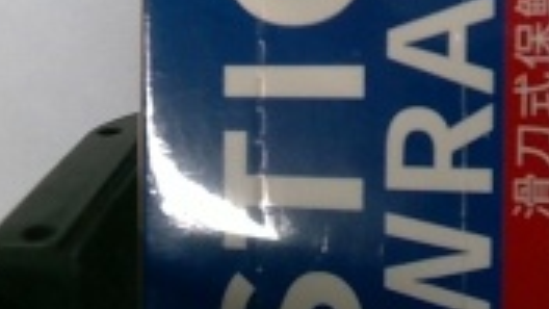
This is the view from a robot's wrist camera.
Find the plastic wrap box and give the pixel.
Answer:
column 416, row 104
Depth to the point at column 32, row 179, please. Roughly is fine.
Answer:
Approximately 5 in.
